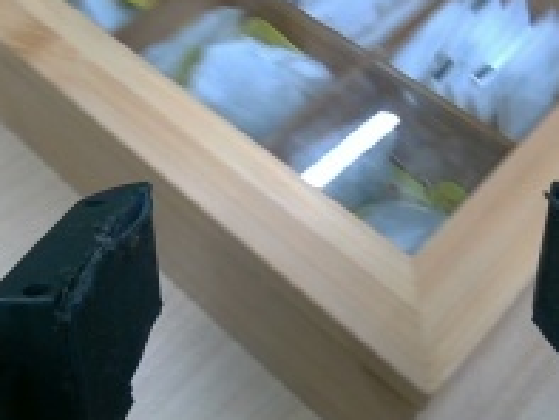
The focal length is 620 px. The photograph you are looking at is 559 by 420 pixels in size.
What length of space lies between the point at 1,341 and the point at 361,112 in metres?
0.151

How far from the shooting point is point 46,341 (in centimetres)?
7.3

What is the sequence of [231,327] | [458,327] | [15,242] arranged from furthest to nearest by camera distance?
[15,242]
[231,327]
[458,327]

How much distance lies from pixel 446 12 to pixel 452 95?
33mm

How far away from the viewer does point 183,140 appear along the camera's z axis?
16.7 cm

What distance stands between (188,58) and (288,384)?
11.5 cm

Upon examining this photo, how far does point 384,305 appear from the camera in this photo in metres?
0.138

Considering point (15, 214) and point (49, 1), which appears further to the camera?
point (15, 214)

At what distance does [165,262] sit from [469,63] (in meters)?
0.125

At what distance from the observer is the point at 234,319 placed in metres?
0.204

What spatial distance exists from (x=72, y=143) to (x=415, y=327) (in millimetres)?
136

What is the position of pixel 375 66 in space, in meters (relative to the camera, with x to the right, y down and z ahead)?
(0.031, -0.045, 0.196)

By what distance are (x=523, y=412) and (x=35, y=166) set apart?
221 mm

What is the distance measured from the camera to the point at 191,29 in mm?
215

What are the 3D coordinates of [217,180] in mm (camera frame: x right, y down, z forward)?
(-16, -7, 159)

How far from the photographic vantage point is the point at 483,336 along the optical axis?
133 mm

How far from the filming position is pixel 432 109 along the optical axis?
188mm

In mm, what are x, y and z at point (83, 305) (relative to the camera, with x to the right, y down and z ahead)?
(-24, 12, 76)

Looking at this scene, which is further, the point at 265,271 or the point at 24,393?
the point at 265,271

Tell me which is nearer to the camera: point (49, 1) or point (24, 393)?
point (24, 393)

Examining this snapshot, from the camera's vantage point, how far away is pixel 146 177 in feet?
0.575

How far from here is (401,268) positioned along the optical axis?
142 mm

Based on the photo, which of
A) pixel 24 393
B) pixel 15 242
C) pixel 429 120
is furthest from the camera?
pixel 15 242
